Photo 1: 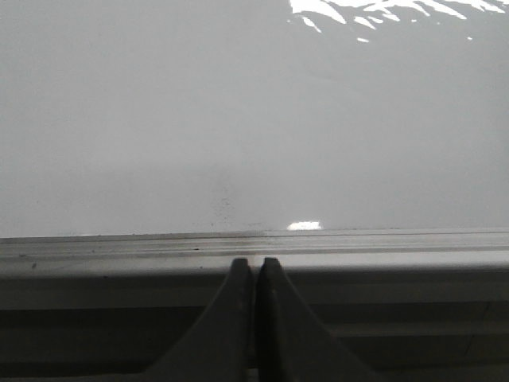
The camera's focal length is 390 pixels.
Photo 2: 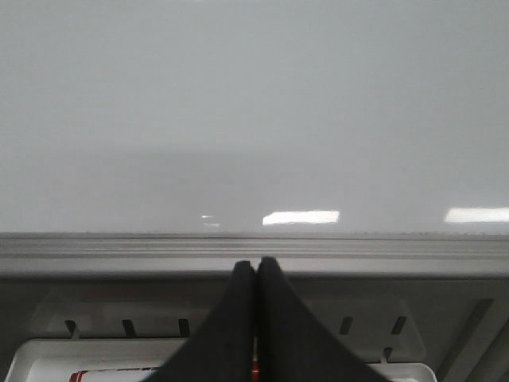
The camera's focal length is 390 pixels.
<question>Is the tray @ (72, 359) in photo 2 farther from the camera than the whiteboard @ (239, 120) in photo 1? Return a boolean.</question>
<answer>true</answer>
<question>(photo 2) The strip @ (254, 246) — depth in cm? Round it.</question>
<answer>18 centimetres</answer>
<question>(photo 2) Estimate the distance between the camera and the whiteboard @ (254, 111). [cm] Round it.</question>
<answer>20 centimetres</answer>
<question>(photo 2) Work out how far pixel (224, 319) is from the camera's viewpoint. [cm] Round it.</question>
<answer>8 centimetres</answer>
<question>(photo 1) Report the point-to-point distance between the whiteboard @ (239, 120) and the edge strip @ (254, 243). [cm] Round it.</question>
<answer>6 centimetres</answer>
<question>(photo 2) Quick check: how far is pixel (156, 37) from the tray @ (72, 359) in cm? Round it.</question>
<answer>24 centimetres</answer>
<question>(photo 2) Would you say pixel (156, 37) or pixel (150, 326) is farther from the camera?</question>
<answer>pixel (150, 326)</answer>
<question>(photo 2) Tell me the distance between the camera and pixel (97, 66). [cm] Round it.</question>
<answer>20 centimetres</answer>
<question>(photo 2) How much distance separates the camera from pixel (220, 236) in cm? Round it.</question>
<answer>18 centimetres</answer>
